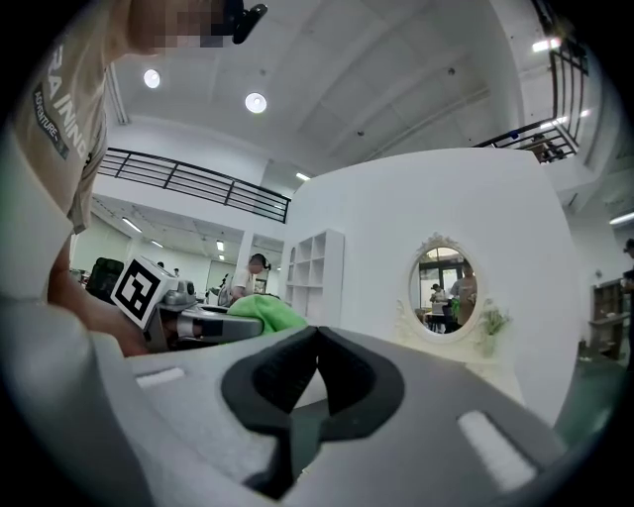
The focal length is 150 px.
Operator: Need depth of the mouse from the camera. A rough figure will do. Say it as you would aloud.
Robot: No mouse in view
